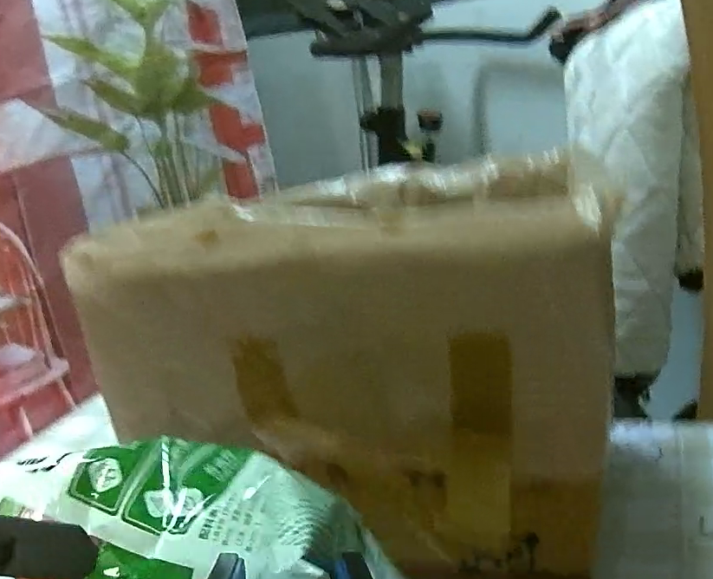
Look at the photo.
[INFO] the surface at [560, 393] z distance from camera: 279 mm
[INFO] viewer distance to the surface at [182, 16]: 1142 mm
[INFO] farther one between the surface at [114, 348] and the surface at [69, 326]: the surface at [69, 326]
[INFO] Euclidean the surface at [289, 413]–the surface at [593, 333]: 157 mm
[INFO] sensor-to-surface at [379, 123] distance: 1408 mm
